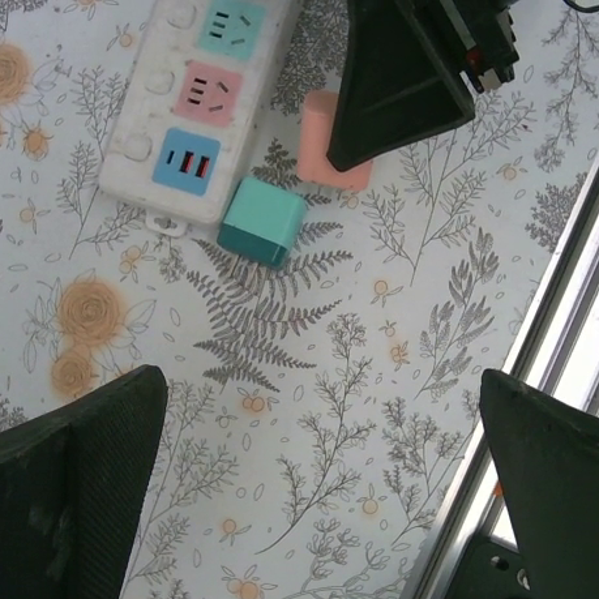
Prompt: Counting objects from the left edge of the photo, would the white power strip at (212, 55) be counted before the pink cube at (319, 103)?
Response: yes

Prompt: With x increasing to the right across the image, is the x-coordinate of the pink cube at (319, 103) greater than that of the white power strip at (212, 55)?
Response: yes

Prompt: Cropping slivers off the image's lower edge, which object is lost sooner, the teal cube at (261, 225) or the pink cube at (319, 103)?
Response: the teal cube

